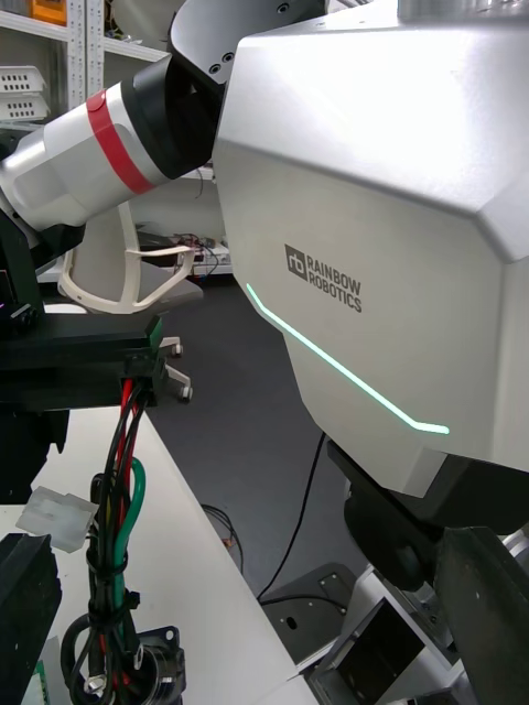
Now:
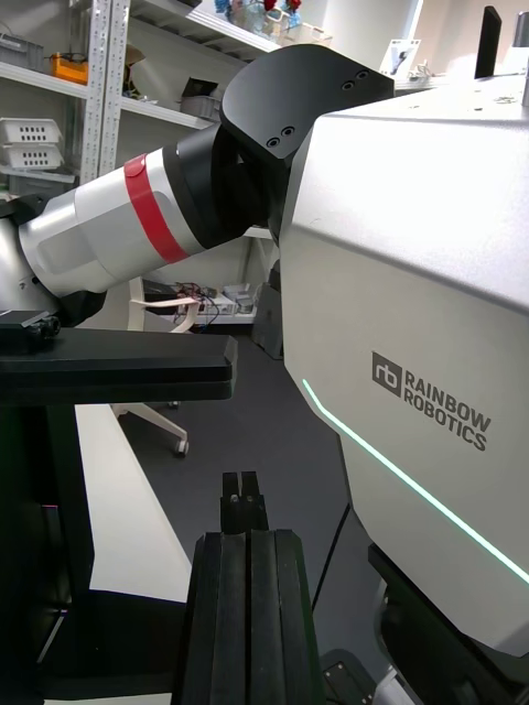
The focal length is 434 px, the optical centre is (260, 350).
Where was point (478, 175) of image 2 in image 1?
[347, 78]
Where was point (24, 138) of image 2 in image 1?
[7, 87]
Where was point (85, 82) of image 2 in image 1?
[64, 22]
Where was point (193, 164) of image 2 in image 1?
[149, 96]
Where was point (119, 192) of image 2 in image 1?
[83, 126]
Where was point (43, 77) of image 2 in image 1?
[20, 19]
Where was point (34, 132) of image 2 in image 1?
[17, 81]
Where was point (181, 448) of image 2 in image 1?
[185, 394]
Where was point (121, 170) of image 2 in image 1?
[84, 105]
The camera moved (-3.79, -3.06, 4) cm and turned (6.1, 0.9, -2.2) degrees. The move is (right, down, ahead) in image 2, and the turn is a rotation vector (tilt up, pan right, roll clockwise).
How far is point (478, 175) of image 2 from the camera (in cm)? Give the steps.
Same point in image 1: (347, 78)
Lens distortion: small
Corrected for the turn = (347, 78) rotated by (-6.1, -0.9, 2.2) degrees = (344, 142)
Disparity in x = 344 - 478 = -134 px
Pixels from centre = 344 - 260 = 84 px
Depth = (focal length * move right - pixels from centre * move ahead) / disparity = (434 * (-3.79) - 84 * 4) / (-134) = (-1644.86 - 336) / (-134) = -1980.86 / (-134) = 14.8 cm
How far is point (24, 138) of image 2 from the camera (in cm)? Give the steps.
Same point in image 1: (7, 87)
Lens distortion: small
Corrected for the turn = (7, 87) rotated by (-6.1, -0.9, 2.2) degrees = (22, 136)
Disparity in x = 22 - 24 = -2 px, too small to triangulate
Depth by eye: about 233.4 cm
